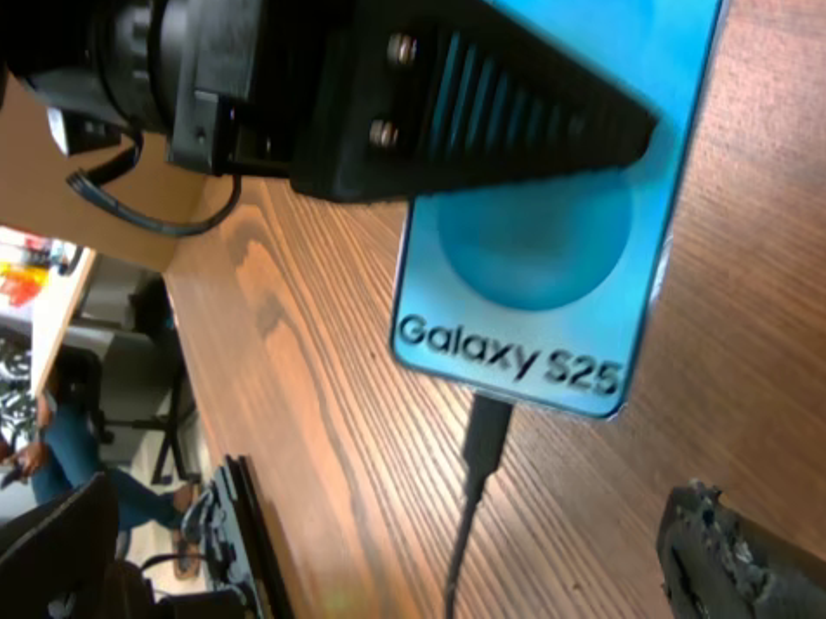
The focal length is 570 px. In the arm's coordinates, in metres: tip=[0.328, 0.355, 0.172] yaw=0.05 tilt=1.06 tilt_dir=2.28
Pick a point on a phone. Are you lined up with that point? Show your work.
Phone: pixel (531, 260)
Spot straight below the gripper: (744, 507)
Offset right in the image: about -0.003 m
Offset up in the image: about 0.063 m
Image right, in the arm's axes = (cos(yaw), sin(yaw)) = (cos(0.05), sin(0.05)) = (0.999, 0.050)
Image up, in the arm's axes = (-sin(yaw), cos(yaw)) = (-0.050, 0.999)
Move = offset right * image right + offset up * image up = -0.003 * (0.999, 0.050) + 0.063 * (-0.050, 0.999) = (-0.006, 0.063) m
Goal = tip + move = (0.328, 0.355) + (-0.006, 0.063) = (0.322, 0.418) m
Distance to move = sqrt((-0.006)^2 + 0.063^2) = 0.063 m
Lined up (within 0.02 m)? 0.063 >= 0.02, so no
